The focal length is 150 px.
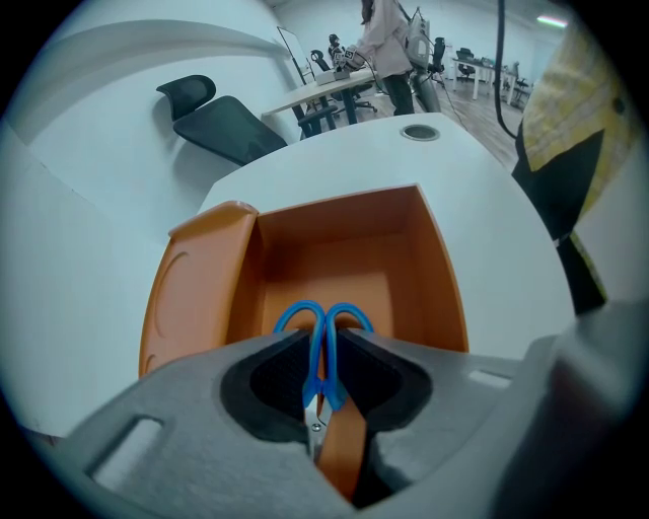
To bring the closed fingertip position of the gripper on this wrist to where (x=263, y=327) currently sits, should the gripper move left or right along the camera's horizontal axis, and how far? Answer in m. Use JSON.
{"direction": "left", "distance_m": 0.066}

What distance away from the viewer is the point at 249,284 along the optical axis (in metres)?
0.116

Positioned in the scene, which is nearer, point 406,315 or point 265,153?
point 406,315

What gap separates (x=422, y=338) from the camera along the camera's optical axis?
95 mm

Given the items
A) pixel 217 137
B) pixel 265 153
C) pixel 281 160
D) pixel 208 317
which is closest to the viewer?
pixel 208 317

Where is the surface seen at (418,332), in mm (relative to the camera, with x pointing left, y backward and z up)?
(-70, -97, -59)

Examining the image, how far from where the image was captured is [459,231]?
11.7cm

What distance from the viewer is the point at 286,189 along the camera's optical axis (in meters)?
0.229

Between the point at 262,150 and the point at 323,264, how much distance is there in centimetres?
77.9

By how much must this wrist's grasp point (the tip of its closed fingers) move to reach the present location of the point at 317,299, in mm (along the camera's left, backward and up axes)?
(14, -22, 14)

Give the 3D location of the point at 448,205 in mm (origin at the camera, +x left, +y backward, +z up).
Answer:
(-130, -131, 52)

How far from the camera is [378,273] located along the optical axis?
12.3cm

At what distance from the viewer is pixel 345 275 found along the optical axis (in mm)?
131

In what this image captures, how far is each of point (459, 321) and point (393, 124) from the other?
33.1cm

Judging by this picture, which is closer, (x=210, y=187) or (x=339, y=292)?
(x=339, y=292)

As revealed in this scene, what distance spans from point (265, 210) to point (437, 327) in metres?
0.249

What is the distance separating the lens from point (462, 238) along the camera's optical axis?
0.373 feet

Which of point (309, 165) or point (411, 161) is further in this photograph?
point (309, 165)

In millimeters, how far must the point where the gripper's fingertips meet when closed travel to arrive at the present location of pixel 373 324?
34

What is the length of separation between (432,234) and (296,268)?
0.381 feet

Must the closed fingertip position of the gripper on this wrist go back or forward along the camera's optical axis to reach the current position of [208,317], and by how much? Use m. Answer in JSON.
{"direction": "back", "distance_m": 0.024}

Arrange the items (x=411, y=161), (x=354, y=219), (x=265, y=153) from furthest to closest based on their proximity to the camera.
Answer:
(x=265, y=153), (x=411, y=161), (x=354, y=219)

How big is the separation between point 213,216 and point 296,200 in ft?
0.383

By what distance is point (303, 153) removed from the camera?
0.263 meters

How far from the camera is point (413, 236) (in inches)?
4.44

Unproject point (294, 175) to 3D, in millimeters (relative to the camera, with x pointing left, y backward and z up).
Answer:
(51, -237, 133)

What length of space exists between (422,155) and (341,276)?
0.662 feet
